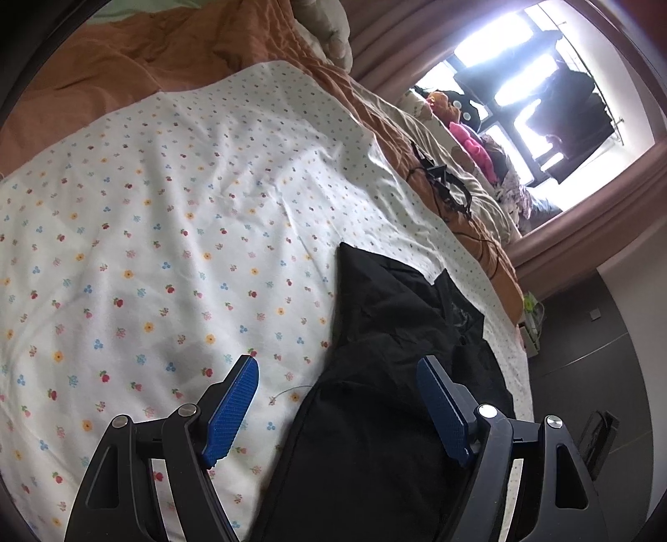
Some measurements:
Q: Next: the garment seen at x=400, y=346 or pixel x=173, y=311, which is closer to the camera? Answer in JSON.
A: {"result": "pixel x=173, y=311"}
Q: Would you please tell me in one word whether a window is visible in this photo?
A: Yes
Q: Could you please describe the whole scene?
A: A black garment lies on a bed covered with a white sheet that has a small colourful print, with rust-brown bedding along the edges. Two dark gripper fingers with blue pads reach in from the bottom of the view. In the background there is a bright window with dark items hanging in front of it, along with brownish curtains and a pile of assorted things.
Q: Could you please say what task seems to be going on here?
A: The gripper seems to be handling or getting ready to fold a piece of clothing laid out on a bed.
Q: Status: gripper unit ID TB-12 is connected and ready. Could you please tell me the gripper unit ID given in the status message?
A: The gripper unit ID is TB-12.
